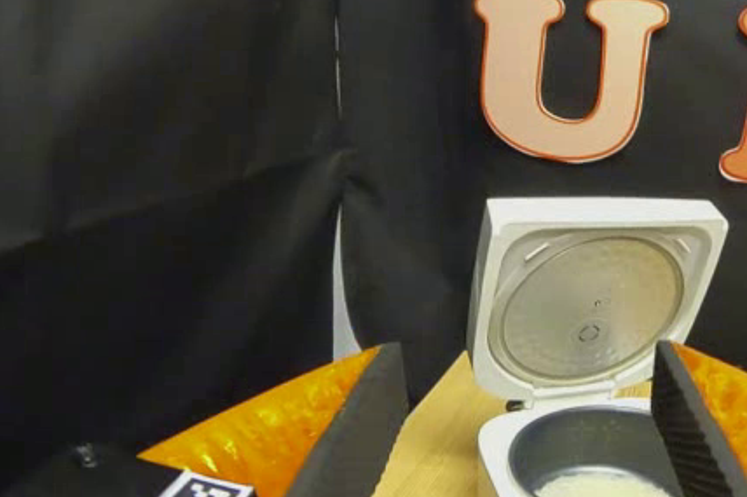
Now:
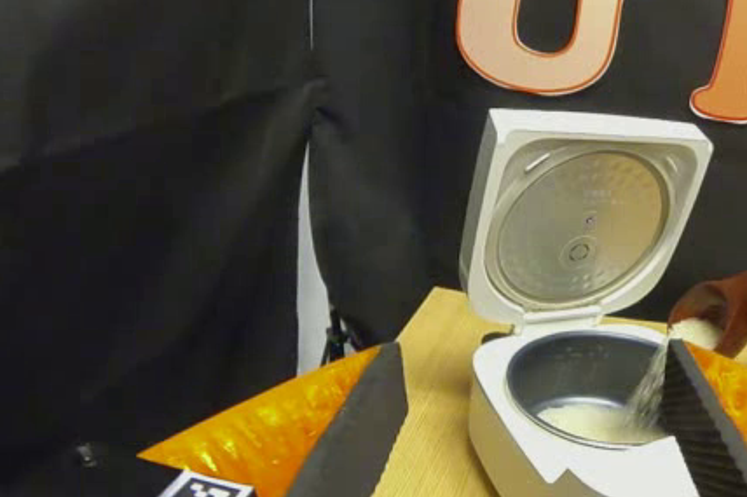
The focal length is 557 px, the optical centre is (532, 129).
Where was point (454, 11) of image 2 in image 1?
[478, 78]
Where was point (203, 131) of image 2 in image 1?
[230, 199]
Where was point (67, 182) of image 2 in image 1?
[93, 250]
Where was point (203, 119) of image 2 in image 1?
[230, 188]
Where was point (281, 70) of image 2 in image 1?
[310, 136]
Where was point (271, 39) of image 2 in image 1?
[297, 106]
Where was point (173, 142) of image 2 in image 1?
[200, 210]
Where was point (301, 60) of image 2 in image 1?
[330, 125]
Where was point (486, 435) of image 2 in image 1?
out of view
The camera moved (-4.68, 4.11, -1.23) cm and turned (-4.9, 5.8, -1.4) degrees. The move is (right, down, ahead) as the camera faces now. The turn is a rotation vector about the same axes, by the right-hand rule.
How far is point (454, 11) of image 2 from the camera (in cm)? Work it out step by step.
Match in image 1: (478, 78)
Lens distortion: too large to triangulate
Depth by eye ≈ 90.5 cm
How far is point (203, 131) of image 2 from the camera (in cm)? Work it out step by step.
Match in image 1: (230, 199)
Lens distortion: too large to triangulate
Depth by eye ≈ 70.3 cm
